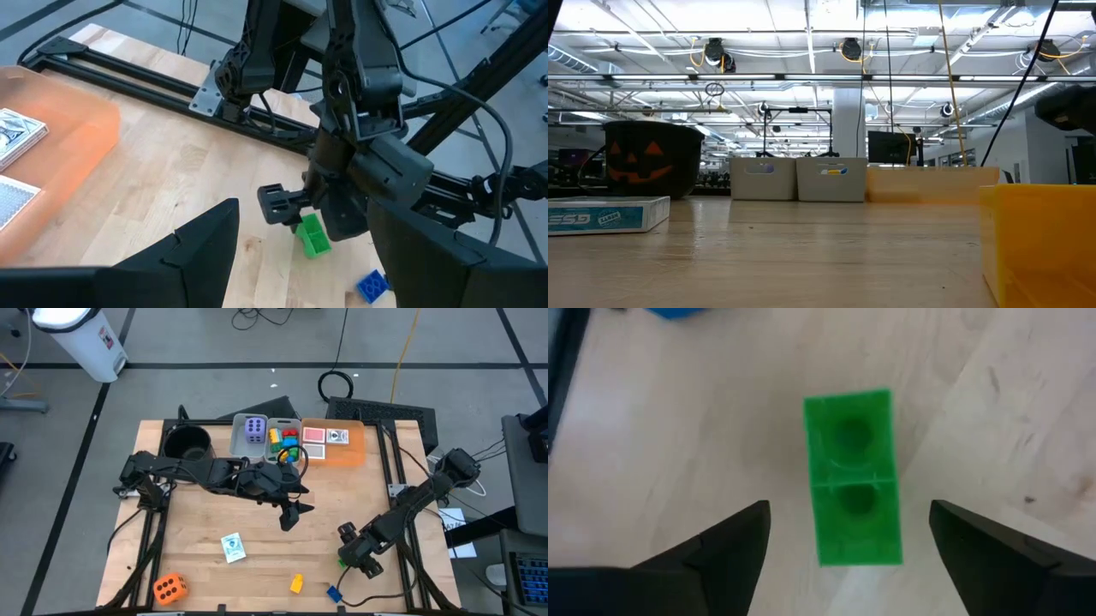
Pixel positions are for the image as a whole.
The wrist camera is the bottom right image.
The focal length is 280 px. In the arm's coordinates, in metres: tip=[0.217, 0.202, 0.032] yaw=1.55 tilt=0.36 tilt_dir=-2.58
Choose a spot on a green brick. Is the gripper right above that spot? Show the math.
Green brick: pixel (853, 476)
Going straight down, the gripper lands at: (849, 510)
Offset right in the picture ≈ 0.002 m
Offset up in the picture ≈ 0.013 m
Picture right, in the arm's axes = (cos(yaw), sin(yaw)) = (cos(1.55), sin(1.55)) = (0.021, 1.000)
Picture up, in the arm's axes = (-sin(yaw), cos(yaw)) = (-1.000, 0.021)
Move = offset right * picture right + offset up * picture up = 0.002 * (0.021, 1.000) + 0.013 * (-1.000, 0.021) = (-0.013, 0.002) m
New position = tip + move = (0.217, 0.202) + (-0.013, 0.002) = (0.204, 0.204) m
Distance to move = sqrt((-0.013)^2 + 0.002^2) = 0.013 m
Lined up (within 0.02 m)? 0.013 < 0.02, so yes
